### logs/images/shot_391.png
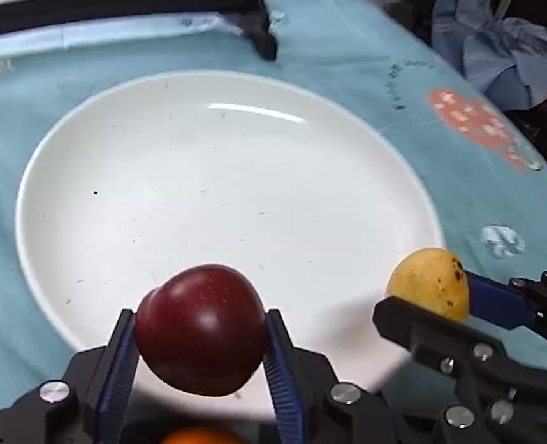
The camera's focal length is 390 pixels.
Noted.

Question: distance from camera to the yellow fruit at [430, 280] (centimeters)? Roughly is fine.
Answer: Close to 14 cm.

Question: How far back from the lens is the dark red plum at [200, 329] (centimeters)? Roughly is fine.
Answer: About 10 cm.

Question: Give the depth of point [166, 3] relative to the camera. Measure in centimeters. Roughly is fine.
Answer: Estimated at 37 cm.

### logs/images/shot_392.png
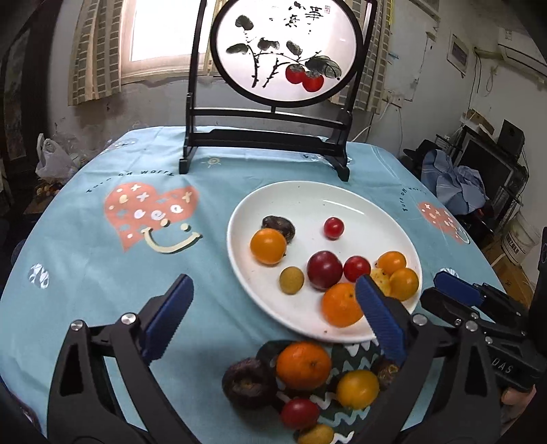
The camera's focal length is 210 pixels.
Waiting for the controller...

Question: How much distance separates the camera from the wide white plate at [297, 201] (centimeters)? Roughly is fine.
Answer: Estimated at 33 cm.

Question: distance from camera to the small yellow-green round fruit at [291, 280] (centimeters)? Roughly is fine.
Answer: Around 20 cm.

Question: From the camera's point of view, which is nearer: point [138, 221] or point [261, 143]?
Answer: Point [138, 221].

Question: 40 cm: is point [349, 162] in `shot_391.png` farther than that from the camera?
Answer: No.

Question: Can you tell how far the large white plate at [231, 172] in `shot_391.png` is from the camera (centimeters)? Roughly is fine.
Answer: Around 27 cm.

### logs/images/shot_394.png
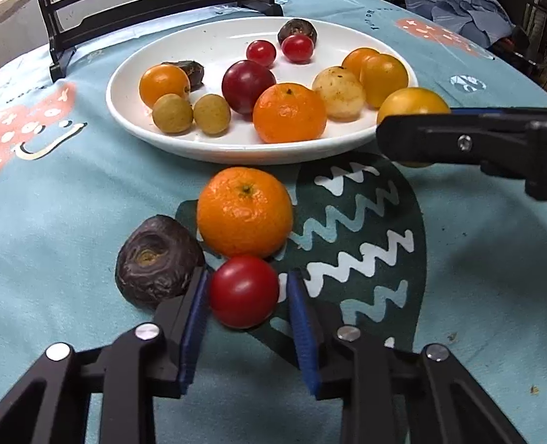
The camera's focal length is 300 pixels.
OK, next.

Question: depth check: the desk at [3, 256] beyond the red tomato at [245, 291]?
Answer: Yes.

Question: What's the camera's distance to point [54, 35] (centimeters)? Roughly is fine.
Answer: About 28 cm.

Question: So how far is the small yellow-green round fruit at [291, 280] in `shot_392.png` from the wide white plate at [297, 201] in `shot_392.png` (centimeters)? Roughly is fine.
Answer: ~16 cm

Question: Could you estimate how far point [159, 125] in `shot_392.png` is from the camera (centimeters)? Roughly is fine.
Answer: I'd estimate 89 cm.

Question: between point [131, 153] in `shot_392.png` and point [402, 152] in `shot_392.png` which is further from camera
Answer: My answer is point [402, 152] in `shot_392.png`.

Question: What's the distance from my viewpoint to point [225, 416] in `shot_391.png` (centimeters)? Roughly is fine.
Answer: Depth: 14 cm.

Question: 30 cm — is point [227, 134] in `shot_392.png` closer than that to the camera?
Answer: No.

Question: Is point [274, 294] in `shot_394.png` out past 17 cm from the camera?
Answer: No.

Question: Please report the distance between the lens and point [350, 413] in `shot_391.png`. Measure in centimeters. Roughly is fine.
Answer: The depth is 7 cm.

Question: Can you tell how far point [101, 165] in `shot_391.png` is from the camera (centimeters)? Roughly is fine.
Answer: Roughly 24 cm from the viewpoint.

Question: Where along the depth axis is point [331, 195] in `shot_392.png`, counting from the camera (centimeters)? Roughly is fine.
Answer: About 34 cm from the camera.

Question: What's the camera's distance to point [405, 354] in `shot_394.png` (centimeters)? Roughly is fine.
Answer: Around 8 cm.

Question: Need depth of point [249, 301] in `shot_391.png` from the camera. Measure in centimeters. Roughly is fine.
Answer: It's roughly 11 cm from the lens.

